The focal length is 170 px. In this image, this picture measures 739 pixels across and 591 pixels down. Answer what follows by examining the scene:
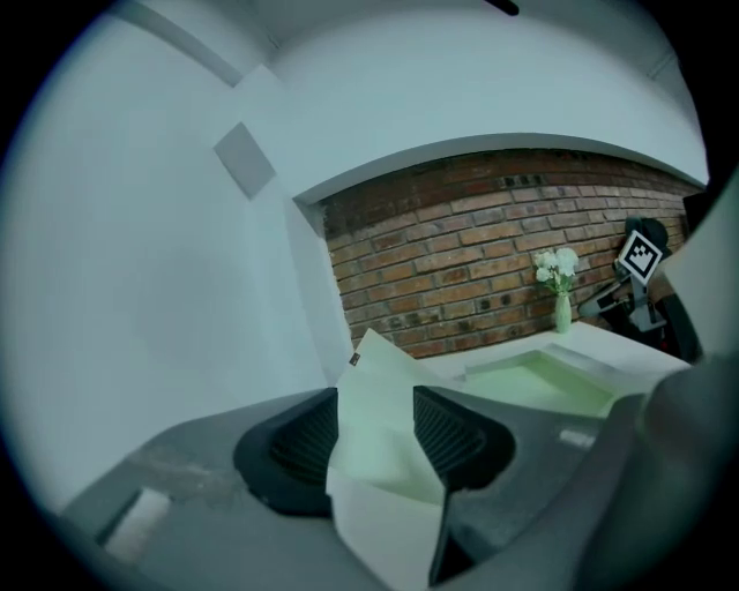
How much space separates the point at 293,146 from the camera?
0.444 m

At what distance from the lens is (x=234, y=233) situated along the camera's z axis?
39.9 cm

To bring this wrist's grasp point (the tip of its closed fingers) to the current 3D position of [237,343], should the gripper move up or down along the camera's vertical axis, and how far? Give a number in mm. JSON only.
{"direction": "down", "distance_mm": 46}

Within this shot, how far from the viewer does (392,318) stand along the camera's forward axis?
2.025ft

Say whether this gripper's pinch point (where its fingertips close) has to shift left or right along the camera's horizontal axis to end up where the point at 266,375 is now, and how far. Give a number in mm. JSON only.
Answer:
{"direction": "left", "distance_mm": 286}

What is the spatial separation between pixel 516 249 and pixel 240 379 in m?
0.886

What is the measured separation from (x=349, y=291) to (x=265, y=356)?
35.6 cm

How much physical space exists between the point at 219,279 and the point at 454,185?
761 millimetres

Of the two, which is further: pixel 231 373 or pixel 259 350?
pixel 259 350

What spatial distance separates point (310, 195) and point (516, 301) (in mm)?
798

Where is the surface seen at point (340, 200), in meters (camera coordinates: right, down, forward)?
(-0.131, -0.389, 0.612)

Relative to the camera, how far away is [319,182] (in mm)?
470

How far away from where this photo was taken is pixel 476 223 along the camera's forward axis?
0.516 meters

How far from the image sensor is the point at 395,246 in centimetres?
58.8

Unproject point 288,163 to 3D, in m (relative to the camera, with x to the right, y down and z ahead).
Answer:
(-0.285, -0.457, 0.456)

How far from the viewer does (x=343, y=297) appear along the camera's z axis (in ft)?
2.135

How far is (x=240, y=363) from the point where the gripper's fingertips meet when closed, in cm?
40.1

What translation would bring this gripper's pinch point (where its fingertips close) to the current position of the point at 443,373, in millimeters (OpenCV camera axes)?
(196, 159, 363)

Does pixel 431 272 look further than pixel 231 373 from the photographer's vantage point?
Yes

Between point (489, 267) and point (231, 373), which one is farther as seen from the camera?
point (489, 267)

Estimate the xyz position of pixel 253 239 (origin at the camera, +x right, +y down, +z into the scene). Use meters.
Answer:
(-0.370, -0.189, 0.458)

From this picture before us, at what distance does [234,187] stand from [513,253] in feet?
3.067

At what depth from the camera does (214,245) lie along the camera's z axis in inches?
13.52

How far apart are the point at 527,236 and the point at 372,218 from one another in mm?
556

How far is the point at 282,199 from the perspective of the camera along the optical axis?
1.503 ft
